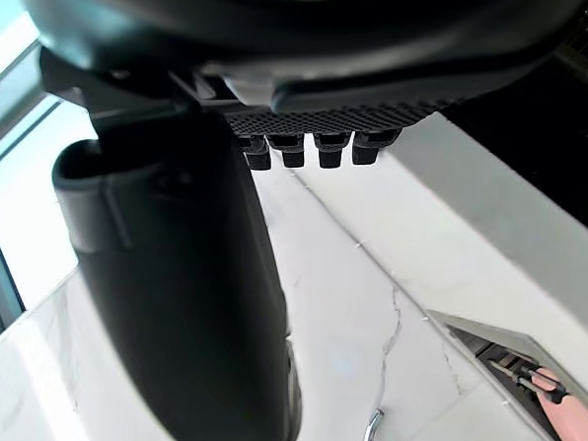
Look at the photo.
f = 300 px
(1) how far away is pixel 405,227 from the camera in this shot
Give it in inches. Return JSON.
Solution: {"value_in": 9.2}
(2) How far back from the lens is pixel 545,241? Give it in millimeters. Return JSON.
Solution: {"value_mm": 130}
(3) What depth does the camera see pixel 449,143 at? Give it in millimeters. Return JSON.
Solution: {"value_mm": 152}
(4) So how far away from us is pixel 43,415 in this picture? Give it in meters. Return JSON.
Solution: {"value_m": 0.784}
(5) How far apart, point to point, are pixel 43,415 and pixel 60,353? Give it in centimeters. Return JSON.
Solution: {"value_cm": 15.5}
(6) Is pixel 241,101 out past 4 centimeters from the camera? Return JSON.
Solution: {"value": true}
